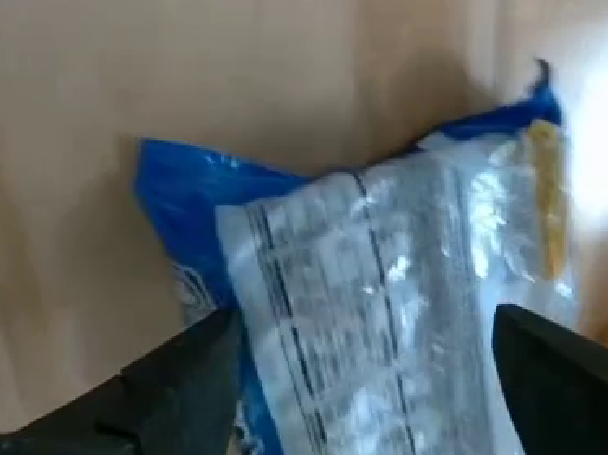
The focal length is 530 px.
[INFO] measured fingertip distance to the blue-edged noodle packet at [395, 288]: 16mm
